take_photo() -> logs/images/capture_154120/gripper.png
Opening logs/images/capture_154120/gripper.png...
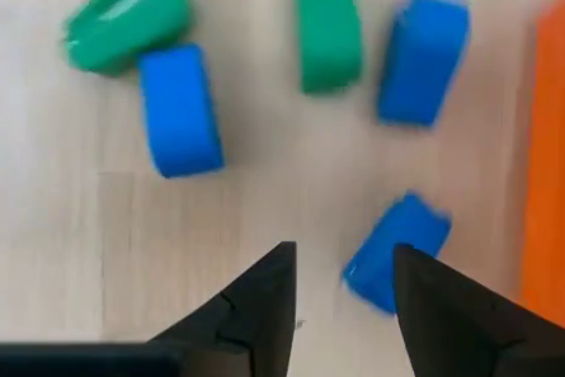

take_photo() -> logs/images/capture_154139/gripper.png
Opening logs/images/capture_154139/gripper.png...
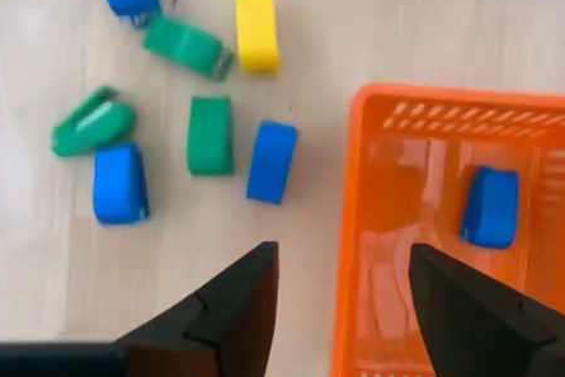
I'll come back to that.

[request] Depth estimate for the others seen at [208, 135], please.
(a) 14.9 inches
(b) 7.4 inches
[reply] b
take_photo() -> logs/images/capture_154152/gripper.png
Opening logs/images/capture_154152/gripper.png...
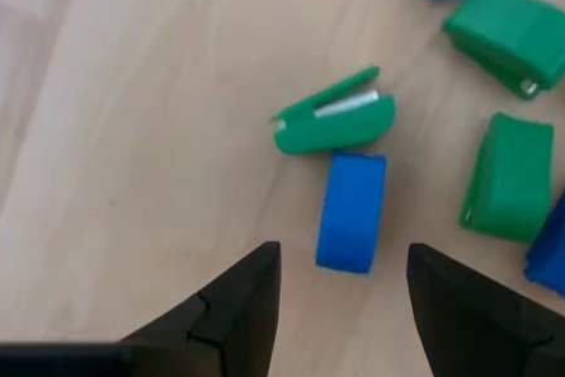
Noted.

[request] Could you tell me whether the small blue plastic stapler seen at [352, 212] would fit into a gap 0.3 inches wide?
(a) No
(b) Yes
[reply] a
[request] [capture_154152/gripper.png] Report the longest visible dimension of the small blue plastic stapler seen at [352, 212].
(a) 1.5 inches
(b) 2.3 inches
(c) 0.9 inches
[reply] a
